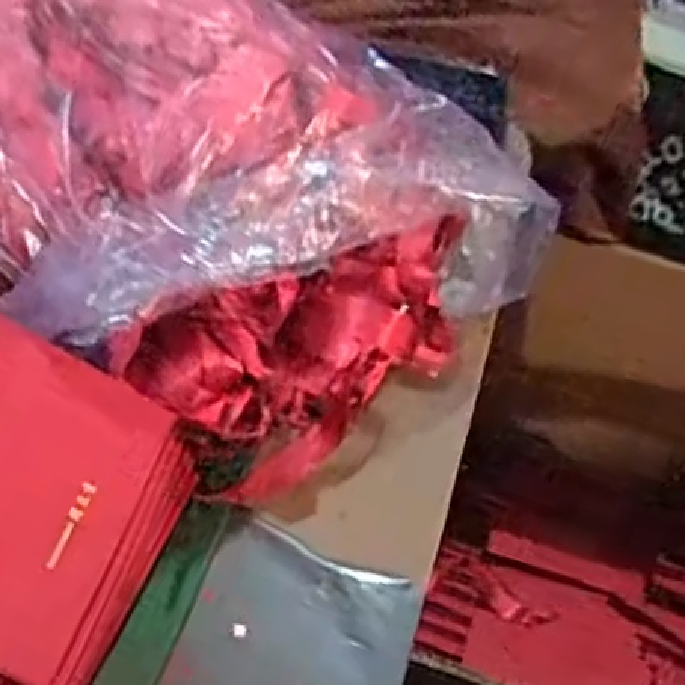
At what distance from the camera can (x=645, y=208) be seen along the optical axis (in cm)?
91.3

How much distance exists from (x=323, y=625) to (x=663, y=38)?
59.0cm

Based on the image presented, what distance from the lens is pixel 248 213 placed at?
451 millimetres

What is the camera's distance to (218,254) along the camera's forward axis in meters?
0.437

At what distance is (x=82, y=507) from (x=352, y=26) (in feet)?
1.434

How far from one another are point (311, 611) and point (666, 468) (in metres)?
0.534

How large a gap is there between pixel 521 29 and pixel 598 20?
3.61 inches

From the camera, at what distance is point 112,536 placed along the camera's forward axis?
433mm

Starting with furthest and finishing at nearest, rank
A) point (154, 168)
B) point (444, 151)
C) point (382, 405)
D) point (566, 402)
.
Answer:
point (566, 402)
point (382, 405)
point (444, 151)
point (154, 168)

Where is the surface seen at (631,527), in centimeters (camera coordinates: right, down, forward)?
(27.2, 17.7, 98.9)

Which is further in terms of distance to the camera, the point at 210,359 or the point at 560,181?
the point at 560,181

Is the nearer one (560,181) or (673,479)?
(560,181)

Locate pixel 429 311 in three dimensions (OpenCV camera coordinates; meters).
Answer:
(0.047, -0.015, 0.584)

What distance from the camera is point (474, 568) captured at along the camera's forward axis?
34.23 inches

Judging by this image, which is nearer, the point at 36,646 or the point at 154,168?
the point at 36,646

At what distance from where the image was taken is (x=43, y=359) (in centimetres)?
44.3

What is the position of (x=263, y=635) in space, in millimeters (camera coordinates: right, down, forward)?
(-39, 147, 497)

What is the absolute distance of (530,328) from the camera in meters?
0.879

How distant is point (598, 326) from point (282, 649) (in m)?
0.461

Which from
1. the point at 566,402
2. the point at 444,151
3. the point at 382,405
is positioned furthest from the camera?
the point at 566,402

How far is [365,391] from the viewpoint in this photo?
0.559 meters

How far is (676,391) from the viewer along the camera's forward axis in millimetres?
889

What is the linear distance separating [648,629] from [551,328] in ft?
0.856
